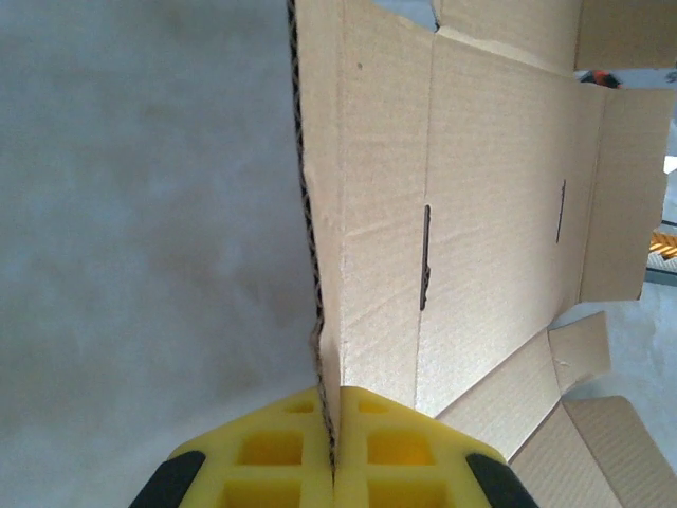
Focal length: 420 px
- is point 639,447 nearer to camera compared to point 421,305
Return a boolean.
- False
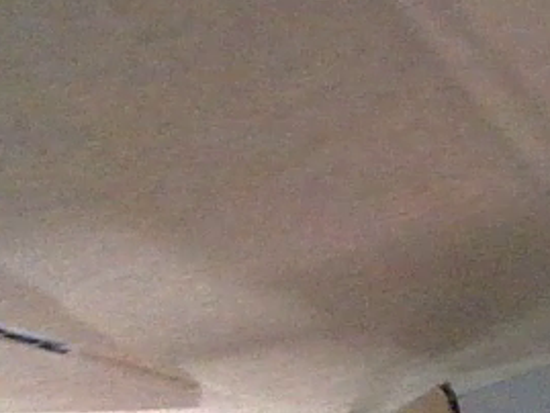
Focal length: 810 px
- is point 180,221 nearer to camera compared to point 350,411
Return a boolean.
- True
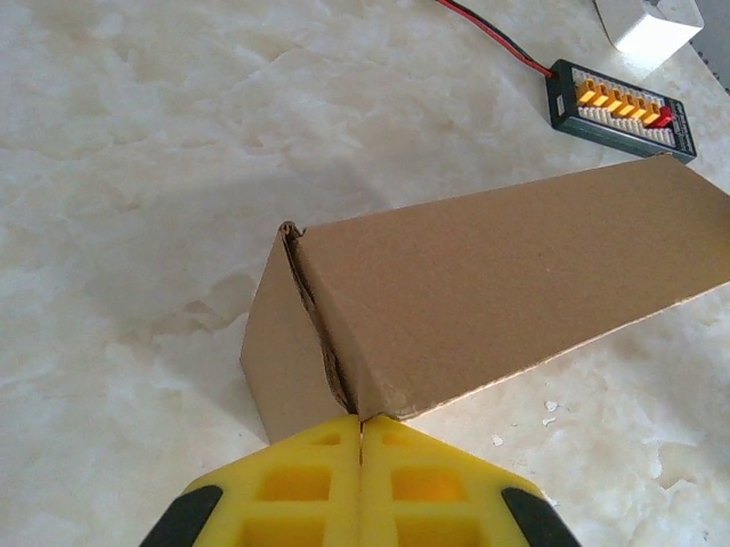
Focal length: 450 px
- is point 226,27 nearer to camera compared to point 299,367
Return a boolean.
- False
